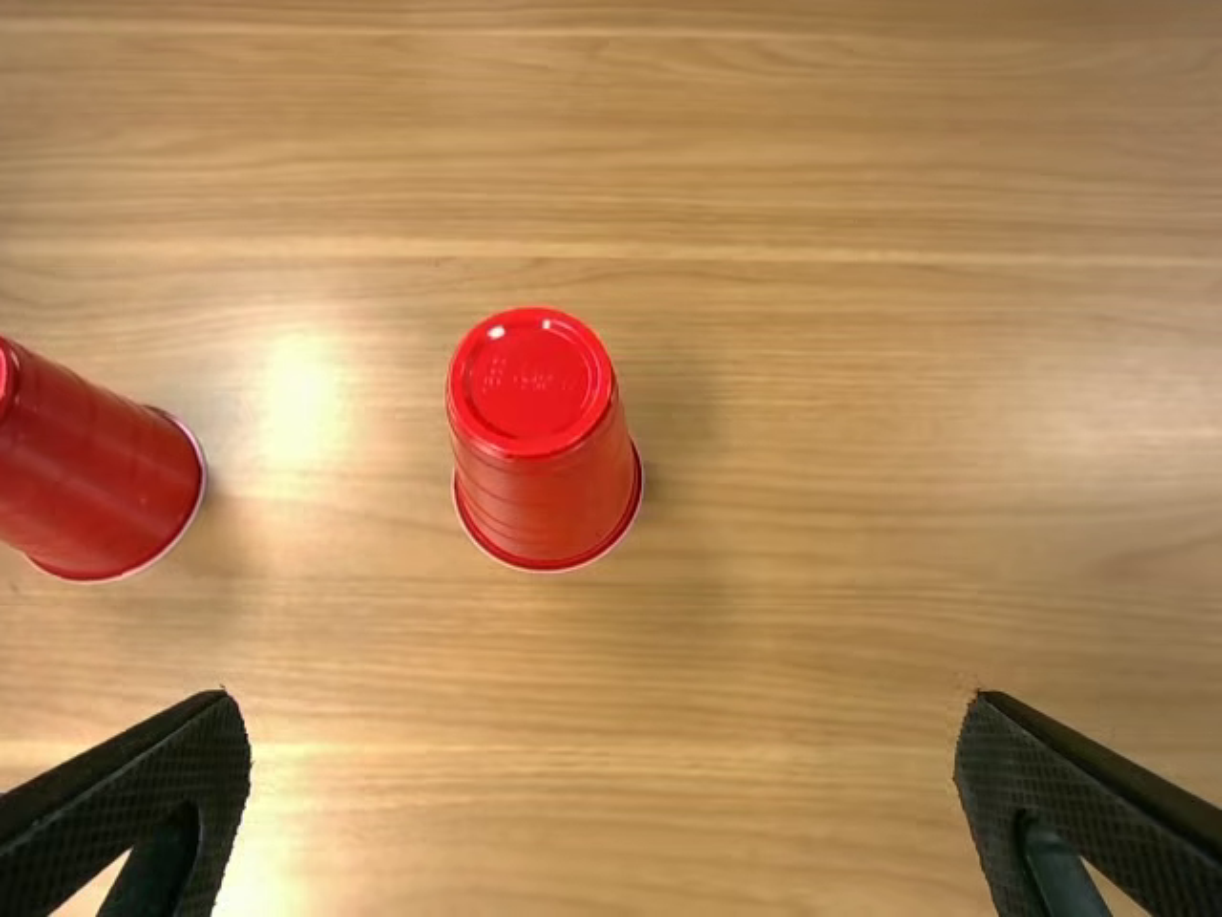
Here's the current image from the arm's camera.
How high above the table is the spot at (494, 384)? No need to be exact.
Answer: 0.11 m.
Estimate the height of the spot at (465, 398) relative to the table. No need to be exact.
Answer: 0.11 m.
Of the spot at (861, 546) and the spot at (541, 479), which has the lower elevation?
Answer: The spot at (861, 546).
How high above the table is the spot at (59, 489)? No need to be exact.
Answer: 0.07 m.
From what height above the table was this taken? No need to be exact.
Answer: 0.36 m.
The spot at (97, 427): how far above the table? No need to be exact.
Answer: 0.07 m.
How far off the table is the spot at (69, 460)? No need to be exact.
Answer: 0.07 m.
